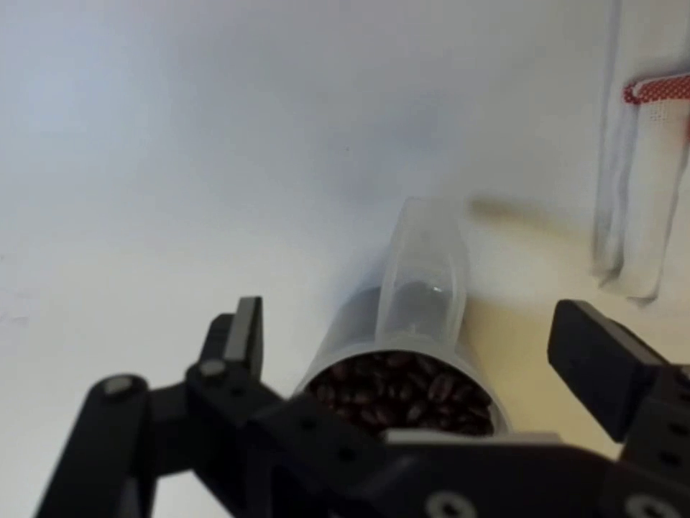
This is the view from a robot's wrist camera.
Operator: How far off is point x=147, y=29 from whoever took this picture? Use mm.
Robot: 244 millimeters.
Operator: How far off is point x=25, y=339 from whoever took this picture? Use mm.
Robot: 304 millimeters.
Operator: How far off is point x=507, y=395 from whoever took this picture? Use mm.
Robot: 285 millimeters.
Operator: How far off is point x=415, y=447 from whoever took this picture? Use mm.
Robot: 96 millimeters.
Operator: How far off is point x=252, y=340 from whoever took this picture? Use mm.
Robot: 132 millimeters.
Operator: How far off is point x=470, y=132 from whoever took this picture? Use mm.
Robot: 246 millimeters.
